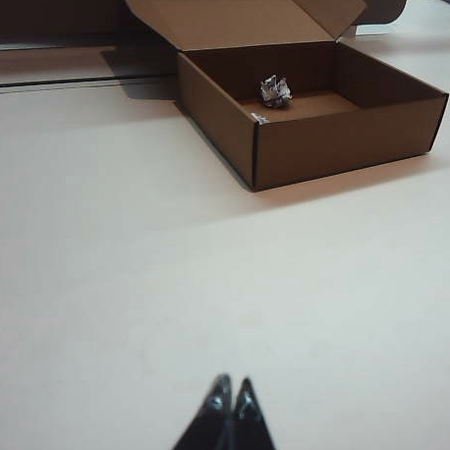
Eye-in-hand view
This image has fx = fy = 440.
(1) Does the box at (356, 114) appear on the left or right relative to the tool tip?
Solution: Looks like right.
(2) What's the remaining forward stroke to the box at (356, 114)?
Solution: That'd be 0.315 m.
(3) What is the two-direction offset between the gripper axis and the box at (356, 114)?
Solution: The gripper should go 0.073 m right and 0.030 m down.
